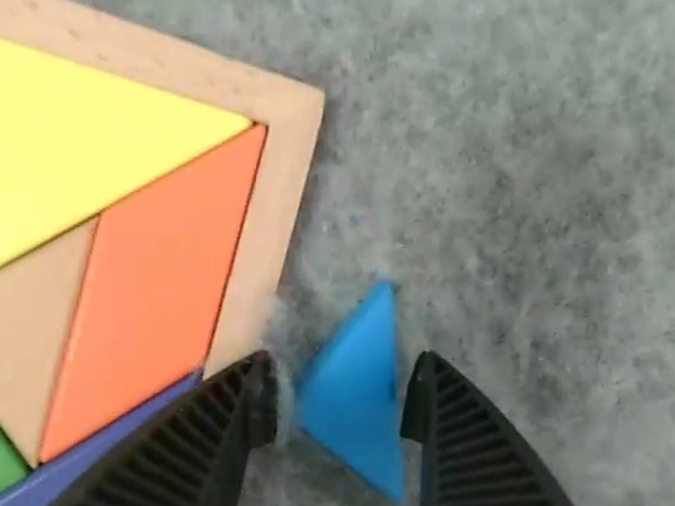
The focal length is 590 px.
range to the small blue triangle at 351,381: 12.4 centimeters
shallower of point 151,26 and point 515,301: Point 151,26
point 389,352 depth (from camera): 12.6 centimeters
